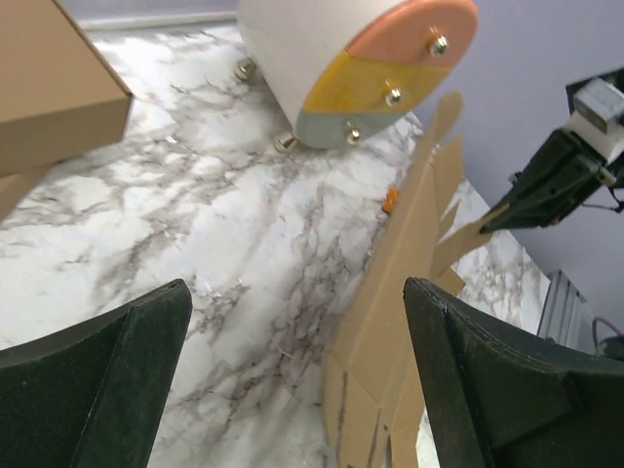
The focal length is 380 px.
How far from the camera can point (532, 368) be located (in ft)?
0.210

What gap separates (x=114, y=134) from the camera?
1.091ft

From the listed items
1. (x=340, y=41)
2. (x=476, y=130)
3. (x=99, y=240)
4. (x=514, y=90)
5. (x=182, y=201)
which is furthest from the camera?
(x=476, y=130)

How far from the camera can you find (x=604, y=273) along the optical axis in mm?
759

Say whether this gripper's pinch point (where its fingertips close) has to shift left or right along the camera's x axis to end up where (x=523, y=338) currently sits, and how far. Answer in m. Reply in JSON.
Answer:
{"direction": "right", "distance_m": 0.054}

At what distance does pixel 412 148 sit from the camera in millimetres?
708

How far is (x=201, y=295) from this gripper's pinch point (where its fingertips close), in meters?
0.238

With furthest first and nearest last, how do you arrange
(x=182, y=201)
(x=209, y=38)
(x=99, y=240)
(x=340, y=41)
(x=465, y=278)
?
(x=465, y=278), (x=209, y=38), (x=182, y=201), (x=340, y=41), (x=99, y=240)

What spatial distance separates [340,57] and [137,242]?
0.259 metres

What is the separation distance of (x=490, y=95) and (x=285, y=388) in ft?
2.155

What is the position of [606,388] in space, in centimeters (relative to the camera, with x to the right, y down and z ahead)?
(3.7, 1.9, 4.8)

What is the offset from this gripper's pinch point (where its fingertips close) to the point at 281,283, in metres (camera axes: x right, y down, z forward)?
(-0.030, 0.030, 0.268)

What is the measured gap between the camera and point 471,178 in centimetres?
81.3

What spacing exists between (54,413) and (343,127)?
1.529ft

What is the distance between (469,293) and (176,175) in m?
0.462

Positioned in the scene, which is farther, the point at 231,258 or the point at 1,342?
the point at 231,258

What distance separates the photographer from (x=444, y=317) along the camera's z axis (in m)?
0.106

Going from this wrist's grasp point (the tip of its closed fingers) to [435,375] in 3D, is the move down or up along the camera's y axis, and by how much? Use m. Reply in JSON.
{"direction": "down", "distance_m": 0.023}

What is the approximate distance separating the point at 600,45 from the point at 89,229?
76.9cm

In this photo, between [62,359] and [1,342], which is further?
[1,342]

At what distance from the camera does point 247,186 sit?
451 mm

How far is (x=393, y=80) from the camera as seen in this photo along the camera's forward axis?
1.448ft

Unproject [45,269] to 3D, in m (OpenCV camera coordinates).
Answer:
(-0.215, 0.024, 0.301)

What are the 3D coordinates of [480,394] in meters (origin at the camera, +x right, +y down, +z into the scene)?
(0.037, 0.034, 0.084)

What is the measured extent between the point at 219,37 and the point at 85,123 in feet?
1.075

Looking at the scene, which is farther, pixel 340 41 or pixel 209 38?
pixel 209 38

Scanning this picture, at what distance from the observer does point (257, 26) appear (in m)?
0.438
